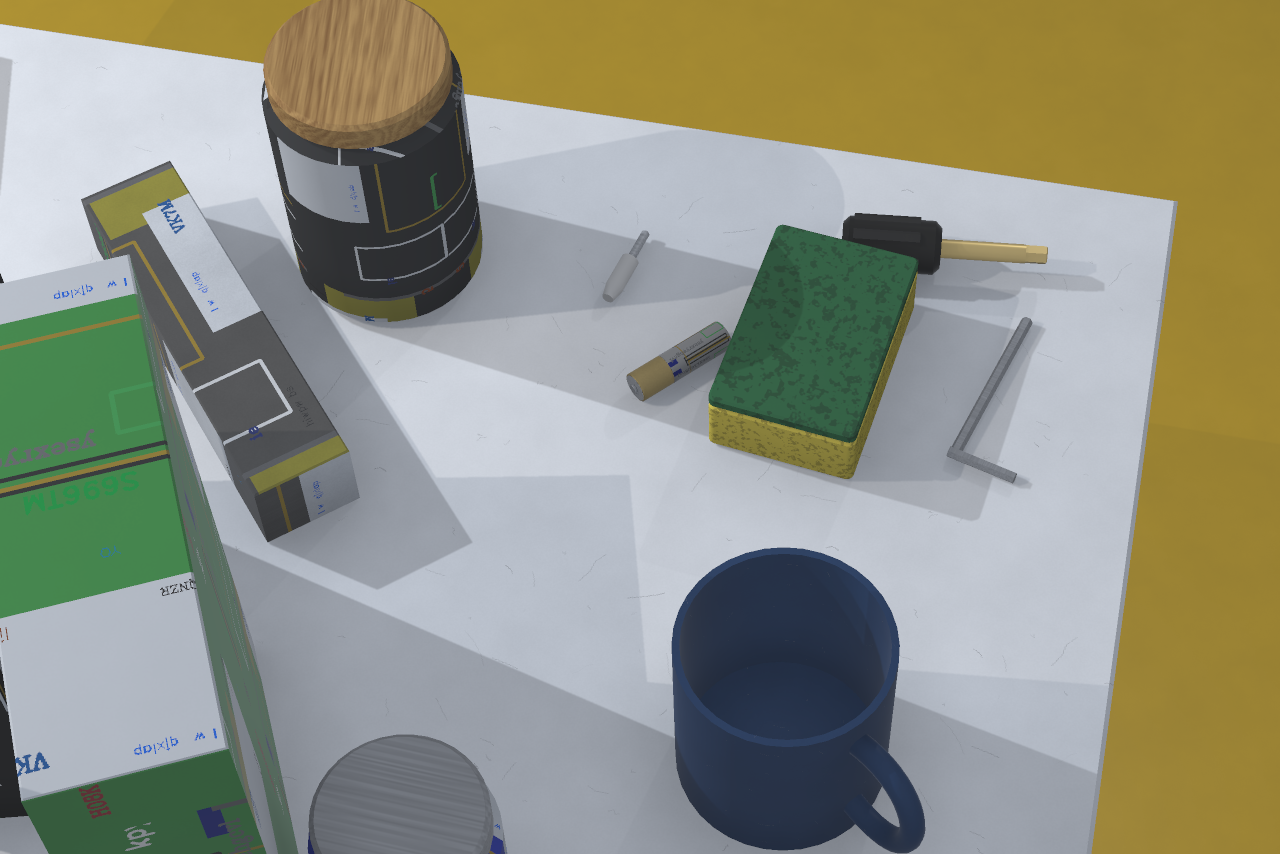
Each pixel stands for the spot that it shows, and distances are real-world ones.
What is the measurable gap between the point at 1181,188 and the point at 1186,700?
0.49m

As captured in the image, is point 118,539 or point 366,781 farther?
point 366,781

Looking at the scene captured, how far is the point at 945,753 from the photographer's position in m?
1.03

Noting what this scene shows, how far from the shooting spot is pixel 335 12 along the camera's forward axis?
108.4 centimetres

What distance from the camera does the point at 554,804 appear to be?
1019mm

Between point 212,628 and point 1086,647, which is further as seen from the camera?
point 1086,647

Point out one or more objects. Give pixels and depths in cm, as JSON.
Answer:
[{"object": "screwdriver", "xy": [931, 242], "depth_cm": 114.6}, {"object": "sponge", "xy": [813, 351], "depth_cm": 109.9}]

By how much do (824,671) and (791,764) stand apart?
109 millimetres

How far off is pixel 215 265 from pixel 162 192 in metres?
0.05

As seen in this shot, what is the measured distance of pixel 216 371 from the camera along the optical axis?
3.606 ft

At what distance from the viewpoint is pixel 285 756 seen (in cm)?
103.5

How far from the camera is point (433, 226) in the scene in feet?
3.64

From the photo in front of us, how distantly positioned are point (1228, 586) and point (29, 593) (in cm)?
128.4

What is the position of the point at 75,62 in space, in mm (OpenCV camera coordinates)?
(-285, -184, 1258)

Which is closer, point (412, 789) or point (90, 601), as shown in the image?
point (90, 601)

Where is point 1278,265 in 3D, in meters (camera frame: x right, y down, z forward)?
(0.526, -0.133, 2.052)

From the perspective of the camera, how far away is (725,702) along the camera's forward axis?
103.8 cm

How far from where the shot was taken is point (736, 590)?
0.99 metres
